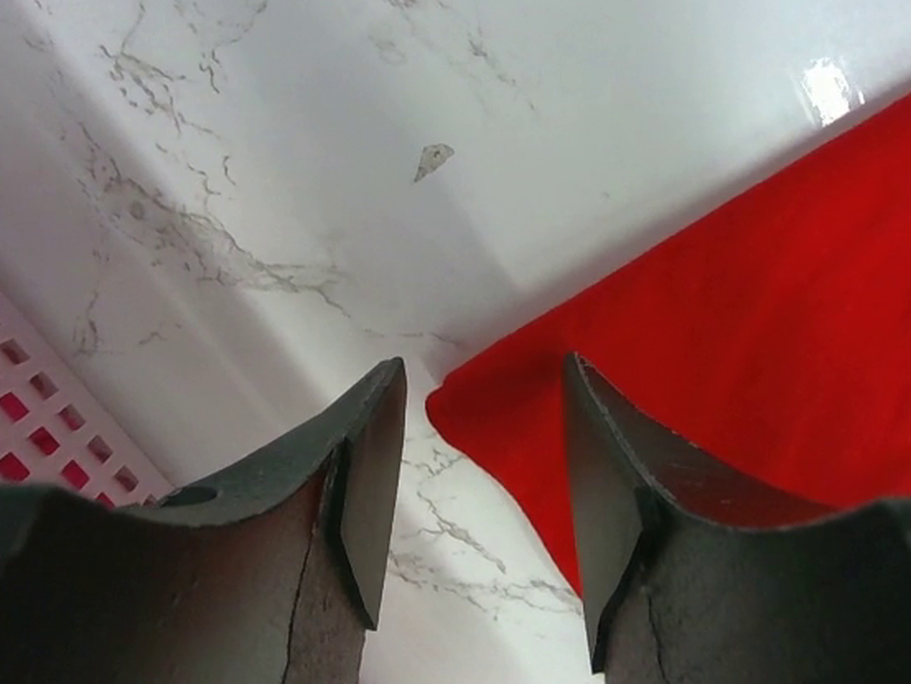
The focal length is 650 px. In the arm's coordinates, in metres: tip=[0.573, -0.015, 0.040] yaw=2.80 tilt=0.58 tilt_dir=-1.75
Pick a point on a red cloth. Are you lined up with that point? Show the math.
Red cloth: pixel (812, 333)
Going straight down, the gripper lands at: (488, 342)
Offset right in the picture ≈ 0.082 m
Offset up in the picture ≈ 0.004 m
Picture right, in the arm's axes = (cos(yaw), sin(yaw)) = (cos(2.80), sin(2.80)) = (-0.942, 0.335)
Picture up, in the arm's axes = (-sin(yaw), cos(yaw)) = (-0.335, -0.942)
Move = offset right × picture right + offset up × picture up = 0.082 × (-0.942, 0.335) + 0.004 × (-0.335, -0.942) = (-0.079, 0.024) m
New position = tip + move = (0.573, -0.015) + (-0.079, 0.024) = (0.494, 0.009) m
Distance to move = √((-0.079)² + 0.024²) = 0.083 m
Lined up (within 0.02 m)? 0.083 ≥ 0.02, so no
